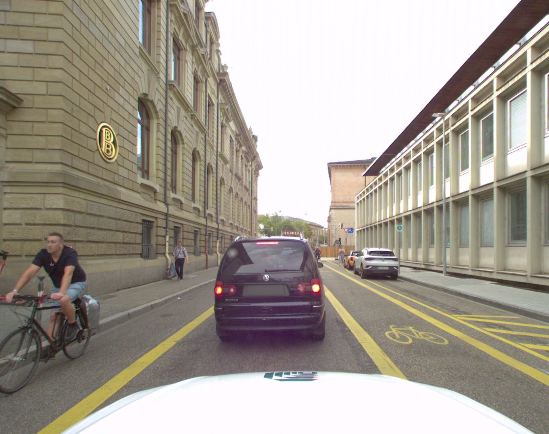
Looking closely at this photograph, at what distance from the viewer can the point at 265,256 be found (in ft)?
23.3

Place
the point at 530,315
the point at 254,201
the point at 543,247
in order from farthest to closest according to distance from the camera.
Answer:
1. the point at 254,201
2. the point at 543,247
3. the point at 530,315

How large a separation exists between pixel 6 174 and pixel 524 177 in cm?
1607

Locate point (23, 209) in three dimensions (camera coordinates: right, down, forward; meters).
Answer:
(-6.30, -0.14, 8.52)

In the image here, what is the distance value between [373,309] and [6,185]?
9673 millimetres

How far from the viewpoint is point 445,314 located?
24.5 feet

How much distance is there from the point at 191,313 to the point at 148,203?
6789 mm

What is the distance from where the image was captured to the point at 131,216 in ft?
39.9

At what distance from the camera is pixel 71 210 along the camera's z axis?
8897 mm

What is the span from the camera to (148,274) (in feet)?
43.3

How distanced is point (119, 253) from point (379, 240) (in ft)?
87.1

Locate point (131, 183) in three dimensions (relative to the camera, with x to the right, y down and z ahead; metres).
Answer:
(-5.25, -1.16, 12.40)

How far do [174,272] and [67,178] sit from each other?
6911 millimetres

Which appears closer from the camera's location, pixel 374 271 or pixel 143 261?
pixel 143 261

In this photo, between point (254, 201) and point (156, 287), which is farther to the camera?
point (254, 201)

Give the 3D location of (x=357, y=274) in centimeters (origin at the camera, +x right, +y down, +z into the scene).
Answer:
(490, 342, 1907)

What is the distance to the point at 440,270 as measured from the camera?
18580mm

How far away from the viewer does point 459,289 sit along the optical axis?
1137 cm

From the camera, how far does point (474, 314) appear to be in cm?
752

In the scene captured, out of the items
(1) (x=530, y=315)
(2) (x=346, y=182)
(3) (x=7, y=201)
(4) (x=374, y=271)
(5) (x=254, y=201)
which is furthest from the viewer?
(2) (x=346, y=182)

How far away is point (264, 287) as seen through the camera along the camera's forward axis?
478 cm

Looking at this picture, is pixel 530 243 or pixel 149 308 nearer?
pixel 149 308

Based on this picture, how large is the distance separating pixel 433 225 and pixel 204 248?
49.3 ft
